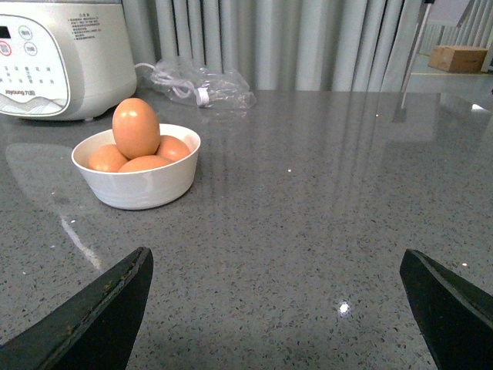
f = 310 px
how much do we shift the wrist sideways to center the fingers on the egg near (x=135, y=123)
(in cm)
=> 10.9 centimetres left.
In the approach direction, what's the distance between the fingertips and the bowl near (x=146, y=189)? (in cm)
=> 15.1 centimetres.
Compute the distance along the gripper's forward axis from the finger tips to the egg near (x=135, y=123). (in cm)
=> 19.4 centimetres.
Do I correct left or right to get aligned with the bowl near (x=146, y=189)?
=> Left.
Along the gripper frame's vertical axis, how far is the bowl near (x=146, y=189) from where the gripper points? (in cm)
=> 6.3 centimetres down.
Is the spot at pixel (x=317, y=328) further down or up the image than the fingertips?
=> Down.
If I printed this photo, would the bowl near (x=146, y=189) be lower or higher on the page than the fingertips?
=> Higher.
